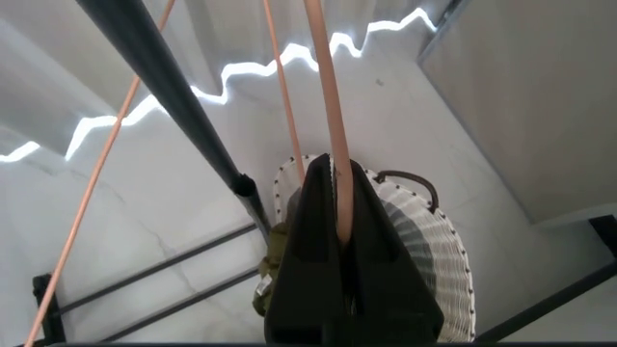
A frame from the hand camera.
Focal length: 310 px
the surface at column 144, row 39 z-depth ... 0.13 m
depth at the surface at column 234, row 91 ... 1.25 m
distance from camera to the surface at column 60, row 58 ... 0.83 m
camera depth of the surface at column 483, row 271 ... 1.13 m
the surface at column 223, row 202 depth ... 1.12 m
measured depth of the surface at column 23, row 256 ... 1.02 m
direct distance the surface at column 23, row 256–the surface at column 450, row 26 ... 1.72 m
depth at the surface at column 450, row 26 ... 1.19 m
